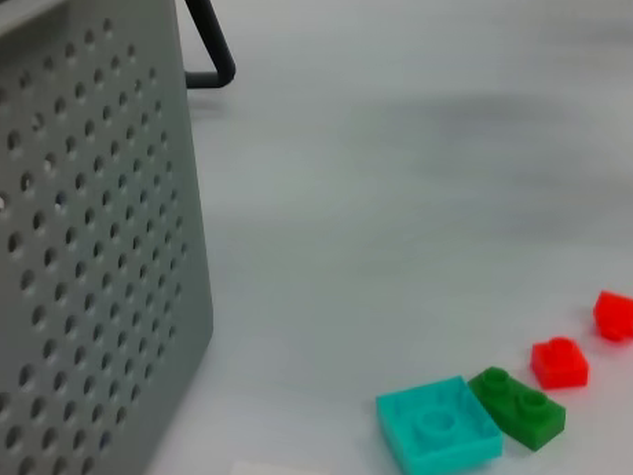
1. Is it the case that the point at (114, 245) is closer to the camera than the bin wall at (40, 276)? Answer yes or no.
No
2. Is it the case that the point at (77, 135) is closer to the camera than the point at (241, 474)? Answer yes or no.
Yes
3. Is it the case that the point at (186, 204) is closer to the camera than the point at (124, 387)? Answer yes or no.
No
